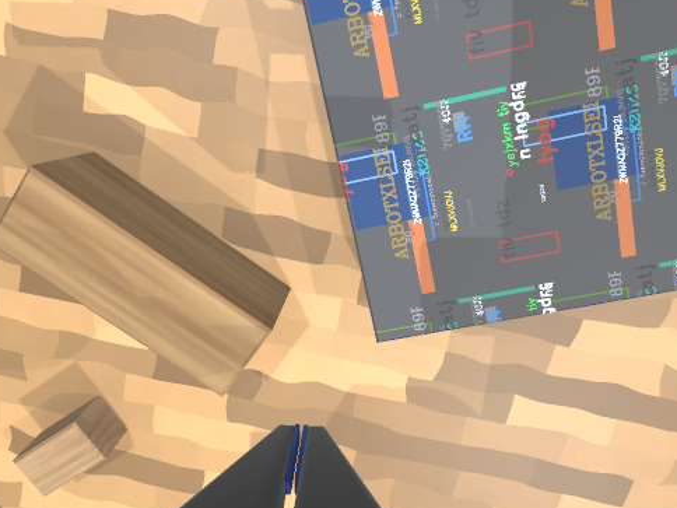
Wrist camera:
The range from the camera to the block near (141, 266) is 8 inches.
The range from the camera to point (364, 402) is 10 inches.
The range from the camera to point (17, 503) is 11 inches.
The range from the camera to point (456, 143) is 7 inches.
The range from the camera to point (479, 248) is 7 inches.
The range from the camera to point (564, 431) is 10 inches.
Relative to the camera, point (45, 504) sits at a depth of 11 inches.
